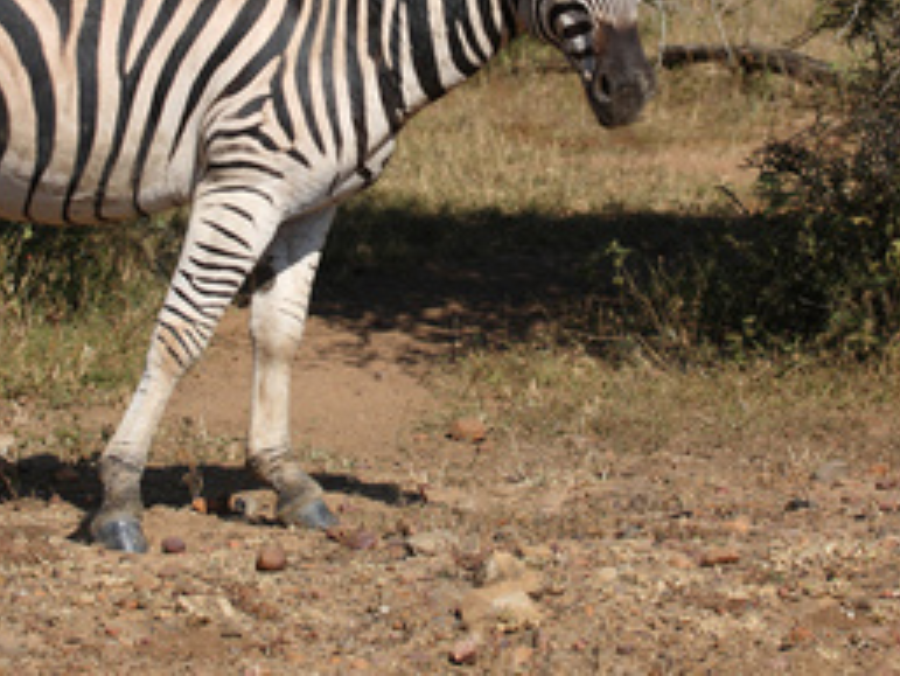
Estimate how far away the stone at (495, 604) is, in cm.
910.2
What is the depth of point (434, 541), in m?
10.68
